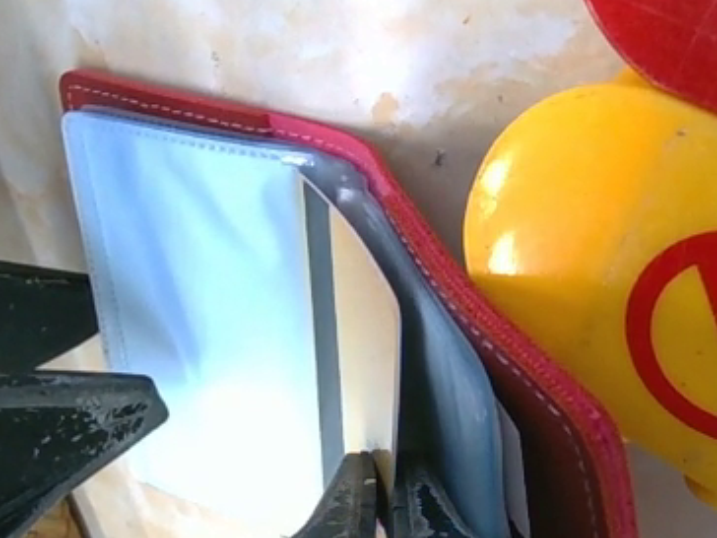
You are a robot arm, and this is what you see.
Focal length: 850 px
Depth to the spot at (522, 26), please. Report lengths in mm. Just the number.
121

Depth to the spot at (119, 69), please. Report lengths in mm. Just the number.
182

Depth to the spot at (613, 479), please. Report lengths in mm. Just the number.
91

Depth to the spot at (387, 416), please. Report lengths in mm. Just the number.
132

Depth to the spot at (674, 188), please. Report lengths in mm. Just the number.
82

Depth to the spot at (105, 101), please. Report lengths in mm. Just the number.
184

